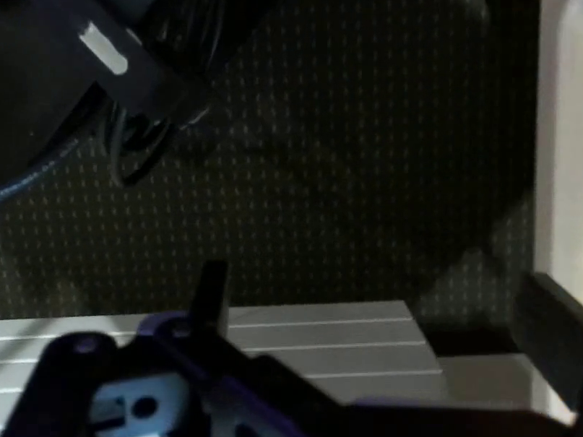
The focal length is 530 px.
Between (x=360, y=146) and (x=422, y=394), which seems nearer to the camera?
(x=422, y=394)

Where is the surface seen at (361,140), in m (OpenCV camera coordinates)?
(0.122, -0.136, 0.929)

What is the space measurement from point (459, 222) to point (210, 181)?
1.485 ft

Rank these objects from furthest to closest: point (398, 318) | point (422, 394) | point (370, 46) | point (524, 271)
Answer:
point (524, 271) → point (370, 46) → point (398, 318) → point (422, 394)

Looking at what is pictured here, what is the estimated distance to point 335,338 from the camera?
715 millimetres

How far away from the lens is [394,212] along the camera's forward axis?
3.126ft

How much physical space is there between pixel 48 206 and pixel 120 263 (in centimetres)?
16.6

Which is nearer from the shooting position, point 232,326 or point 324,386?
point 324,386

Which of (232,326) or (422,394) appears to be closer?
(422,394)

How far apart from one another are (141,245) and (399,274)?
1.583 ft

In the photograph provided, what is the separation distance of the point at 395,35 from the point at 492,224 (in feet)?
1.216

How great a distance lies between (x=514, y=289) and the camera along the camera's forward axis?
3.204ft

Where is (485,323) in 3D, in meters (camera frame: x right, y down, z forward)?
(0.362, 0.197, 0.991)

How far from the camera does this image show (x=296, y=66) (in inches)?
35.66

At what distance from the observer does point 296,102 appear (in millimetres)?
919

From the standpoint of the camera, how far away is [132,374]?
0.357 feet

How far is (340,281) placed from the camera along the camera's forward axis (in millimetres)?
984

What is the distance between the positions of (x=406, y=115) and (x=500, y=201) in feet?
0.746

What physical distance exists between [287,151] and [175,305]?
1.198 ft

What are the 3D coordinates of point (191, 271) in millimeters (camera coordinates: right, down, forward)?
(-188, 99, 992)

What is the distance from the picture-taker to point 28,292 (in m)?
1.014

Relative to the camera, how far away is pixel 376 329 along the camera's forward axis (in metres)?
0.734

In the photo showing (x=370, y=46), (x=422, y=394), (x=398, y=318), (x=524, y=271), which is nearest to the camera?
(x=422, y=394)
